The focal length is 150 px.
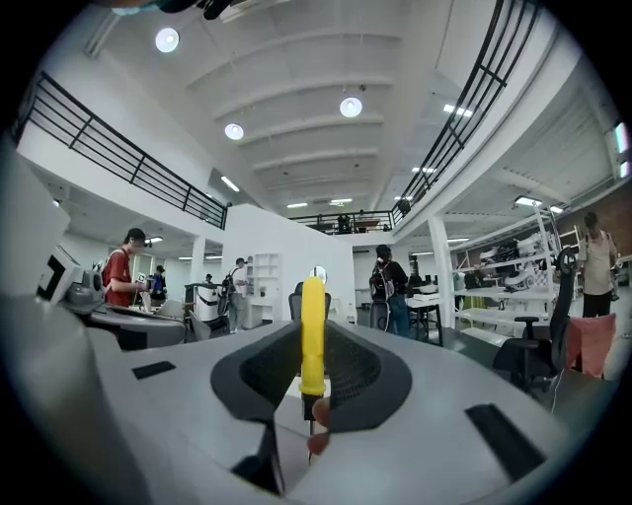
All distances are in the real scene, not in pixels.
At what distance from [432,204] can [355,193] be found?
18.729 ft

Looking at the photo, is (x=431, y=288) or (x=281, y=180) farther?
(x=281, y=180)

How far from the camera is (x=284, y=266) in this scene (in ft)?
12.897

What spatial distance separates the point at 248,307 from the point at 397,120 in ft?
22.681

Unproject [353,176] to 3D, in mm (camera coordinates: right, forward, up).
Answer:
(1790, 6675, 3610)

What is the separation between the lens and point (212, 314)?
2873 mm

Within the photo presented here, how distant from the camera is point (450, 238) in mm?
4128

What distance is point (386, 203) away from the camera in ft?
26.867

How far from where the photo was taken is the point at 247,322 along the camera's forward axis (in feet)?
10.819

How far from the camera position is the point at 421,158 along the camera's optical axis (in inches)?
194.75

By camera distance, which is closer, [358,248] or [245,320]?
[245,320]

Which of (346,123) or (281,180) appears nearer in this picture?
(346,123)

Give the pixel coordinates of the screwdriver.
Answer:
(313,324)

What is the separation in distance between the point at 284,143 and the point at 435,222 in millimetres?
5694

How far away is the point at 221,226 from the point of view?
4.610 meters

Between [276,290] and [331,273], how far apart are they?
148.6cm

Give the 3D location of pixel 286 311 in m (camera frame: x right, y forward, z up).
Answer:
(-0.753, 3.691, -1.573)

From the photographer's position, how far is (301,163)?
5927 mm
